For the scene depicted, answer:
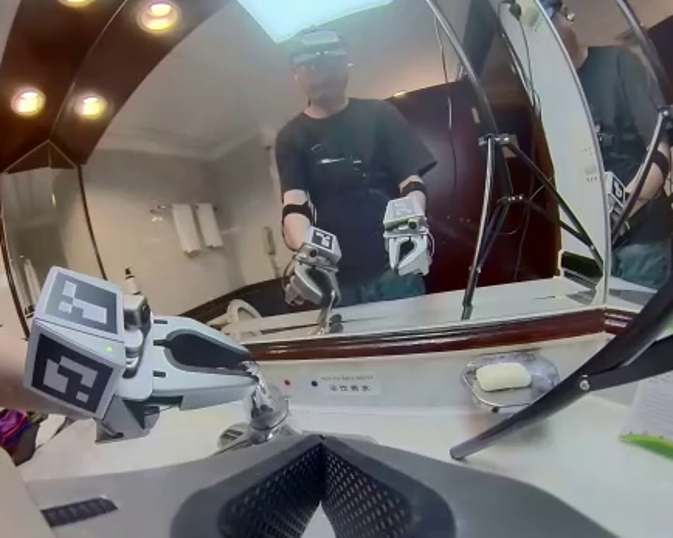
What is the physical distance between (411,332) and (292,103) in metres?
2.049

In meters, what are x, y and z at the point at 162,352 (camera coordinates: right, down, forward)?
(-0.151, 0.067, 0.164)

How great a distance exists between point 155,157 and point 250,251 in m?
1.074

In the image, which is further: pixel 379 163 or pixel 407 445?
pixel 379 163

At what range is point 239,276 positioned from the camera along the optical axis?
2.031m

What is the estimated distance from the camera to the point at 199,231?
1.665m

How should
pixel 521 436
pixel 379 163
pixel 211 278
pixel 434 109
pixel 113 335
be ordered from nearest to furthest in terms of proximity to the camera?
1. pixel 113 335
2. pixel 521 436
3. pixel 379 163
4. pixel 434 109
5. pixel 211 278

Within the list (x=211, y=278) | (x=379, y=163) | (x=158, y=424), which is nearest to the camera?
(x=158, y=424)

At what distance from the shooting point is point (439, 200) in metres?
1.399

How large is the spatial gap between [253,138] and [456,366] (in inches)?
85.68

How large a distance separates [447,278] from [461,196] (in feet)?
1.693

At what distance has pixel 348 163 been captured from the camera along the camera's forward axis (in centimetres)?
83.1

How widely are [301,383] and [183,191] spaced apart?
75.16 inches

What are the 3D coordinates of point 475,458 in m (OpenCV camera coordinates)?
(0.163, 0.205, 0.190)

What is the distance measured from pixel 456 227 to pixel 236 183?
1745 millimetres

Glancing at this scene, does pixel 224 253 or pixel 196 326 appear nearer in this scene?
pixel 196 326

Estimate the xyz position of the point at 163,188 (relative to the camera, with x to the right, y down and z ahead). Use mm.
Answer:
(-1251, -646, 1492)

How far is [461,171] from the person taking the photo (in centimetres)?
134.2

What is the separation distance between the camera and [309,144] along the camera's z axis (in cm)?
85.2

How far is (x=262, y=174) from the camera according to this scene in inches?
74.10

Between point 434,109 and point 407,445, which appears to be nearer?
point 407,445

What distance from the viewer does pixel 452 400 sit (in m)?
0.273

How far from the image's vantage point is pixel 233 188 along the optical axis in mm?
1945
